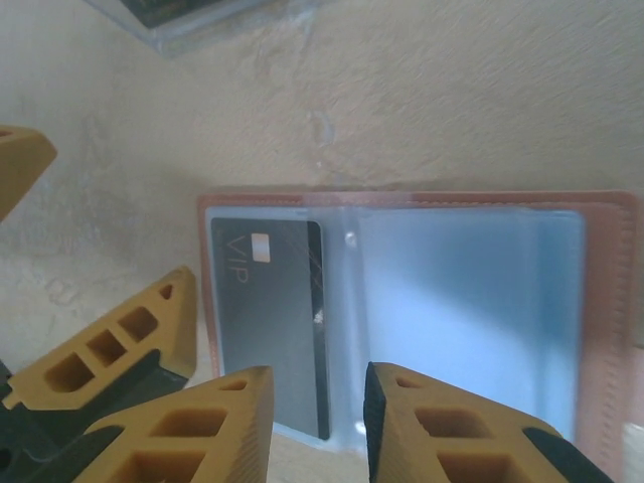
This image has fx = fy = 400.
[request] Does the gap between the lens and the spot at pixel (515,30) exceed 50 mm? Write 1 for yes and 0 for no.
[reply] 1
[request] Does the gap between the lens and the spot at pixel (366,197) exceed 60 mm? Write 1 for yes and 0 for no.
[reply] 1
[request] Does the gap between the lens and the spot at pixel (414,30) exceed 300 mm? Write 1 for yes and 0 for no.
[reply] 0
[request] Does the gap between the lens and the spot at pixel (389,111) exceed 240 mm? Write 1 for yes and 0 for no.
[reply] 0
